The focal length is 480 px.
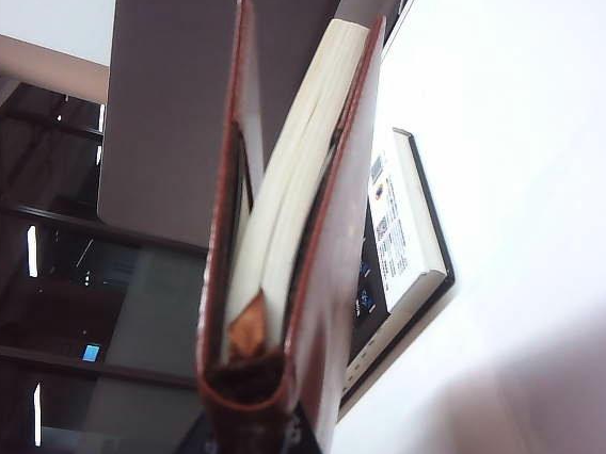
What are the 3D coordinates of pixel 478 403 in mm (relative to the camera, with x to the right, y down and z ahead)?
(98, 98, 276)

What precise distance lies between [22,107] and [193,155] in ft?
12.091

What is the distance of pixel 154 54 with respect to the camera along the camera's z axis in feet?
2.383

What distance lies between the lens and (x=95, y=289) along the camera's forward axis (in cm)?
333.5

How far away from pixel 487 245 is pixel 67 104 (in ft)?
14.154

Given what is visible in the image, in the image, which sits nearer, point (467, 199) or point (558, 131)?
point (558, 131)

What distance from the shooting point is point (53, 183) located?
12.323ft

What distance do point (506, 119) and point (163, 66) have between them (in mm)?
576

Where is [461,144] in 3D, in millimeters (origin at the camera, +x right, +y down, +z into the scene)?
(117, -61, 359)

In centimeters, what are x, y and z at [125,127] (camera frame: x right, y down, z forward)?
(-30.3, -17.0, 82.2)

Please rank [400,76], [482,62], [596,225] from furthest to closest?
[400,76], [482,62], [596,225]

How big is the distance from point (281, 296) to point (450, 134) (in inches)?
13.20

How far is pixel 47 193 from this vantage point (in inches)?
145.29

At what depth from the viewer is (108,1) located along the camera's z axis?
7.550 ft

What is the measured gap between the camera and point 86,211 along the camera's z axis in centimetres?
367.4

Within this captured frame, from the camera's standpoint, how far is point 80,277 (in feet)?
11.116

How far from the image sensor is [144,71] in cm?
74.6

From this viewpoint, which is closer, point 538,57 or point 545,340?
point 545,340

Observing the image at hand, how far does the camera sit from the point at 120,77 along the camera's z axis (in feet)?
2.474

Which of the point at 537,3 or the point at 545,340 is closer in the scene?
the point at 545,340

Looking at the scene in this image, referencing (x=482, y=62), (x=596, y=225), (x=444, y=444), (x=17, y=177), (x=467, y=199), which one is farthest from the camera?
(x=17, y=177)

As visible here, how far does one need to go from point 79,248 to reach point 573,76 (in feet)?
12.278

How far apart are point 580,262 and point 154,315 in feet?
10.718
